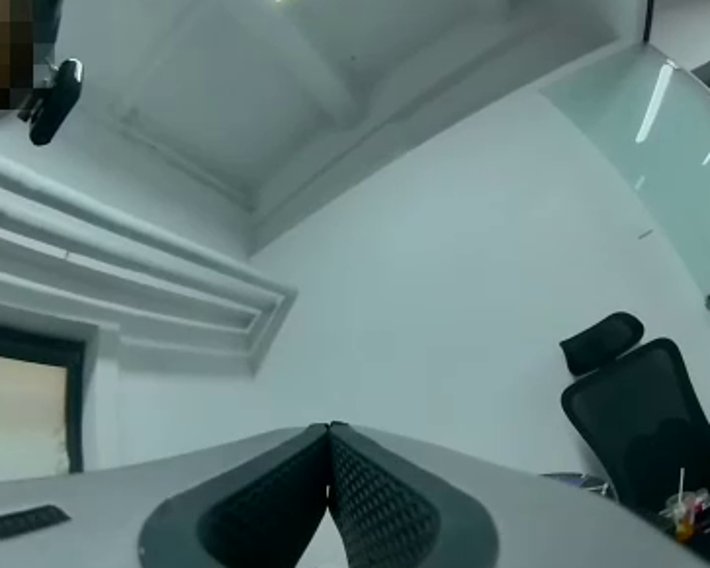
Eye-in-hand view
Which one is farther, camera-wise: the spot at (538, 224) or the spot at (270, 249)?
spot at (270, 249)
what's the real distance the spot at (143, 380) to the spot at (83, 283)
Report lengths in centimetres.
59
how far is the spot at (538, 224) from the spot at (270, 249) in real life
Report lengths in centimetres.
174
200 centimetres: is the spot at (143, 380) farther than that from the camera? (Y/N)
N.
How much distance separates the camera from the spot at (151, 402) in centimetres?
126
Determine whether the spot at (433, 79) or the spot at (188, 251) is closer to the camera.
spot at (188, 251)
